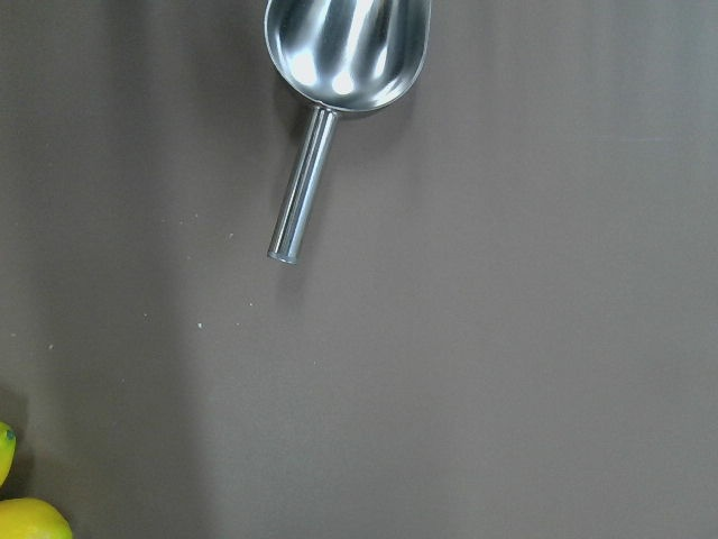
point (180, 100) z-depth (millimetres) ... 335
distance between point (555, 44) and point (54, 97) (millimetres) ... 335
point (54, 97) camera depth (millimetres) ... 325
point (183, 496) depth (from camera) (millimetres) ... 368
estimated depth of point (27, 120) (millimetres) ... 325
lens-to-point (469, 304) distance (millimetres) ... 378
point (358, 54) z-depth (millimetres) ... 325
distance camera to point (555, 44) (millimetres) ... 363
